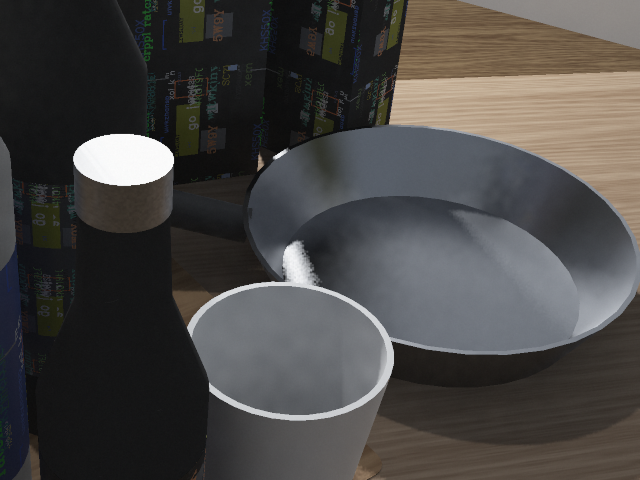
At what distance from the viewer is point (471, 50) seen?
107.68 inches

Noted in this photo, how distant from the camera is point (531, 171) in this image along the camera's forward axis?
74.5 centimetres

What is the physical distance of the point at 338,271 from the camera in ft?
2.242

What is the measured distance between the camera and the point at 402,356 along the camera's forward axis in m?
0.583

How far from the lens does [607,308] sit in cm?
63.8

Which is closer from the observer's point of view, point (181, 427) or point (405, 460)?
point (181, 427)

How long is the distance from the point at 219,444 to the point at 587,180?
45.1cm

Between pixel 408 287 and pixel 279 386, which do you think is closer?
pixel 279 386

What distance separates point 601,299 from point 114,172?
407mm

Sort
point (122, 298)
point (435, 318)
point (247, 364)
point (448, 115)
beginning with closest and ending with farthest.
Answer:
point (122, 298), point (247, 364), point (435, 318), point (448, 115)

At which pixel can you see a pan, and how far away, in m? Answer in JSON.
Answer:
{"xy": [438, 245], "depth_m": 0.718}

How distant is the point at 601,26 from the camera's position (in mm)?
2861

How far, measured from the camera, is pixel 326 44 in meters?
0.732

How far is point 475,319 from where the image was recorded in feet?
2.159

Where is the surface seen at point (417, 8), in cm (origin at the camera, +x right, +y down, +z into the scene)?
(25.8, -61.2, 291.7)

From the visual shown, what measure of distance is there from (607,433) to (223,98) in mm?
322

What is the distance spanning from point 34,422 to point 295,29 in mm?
327

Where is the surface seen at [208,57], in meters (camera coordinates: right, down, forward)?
(-0.071, -0.116, 0.704)
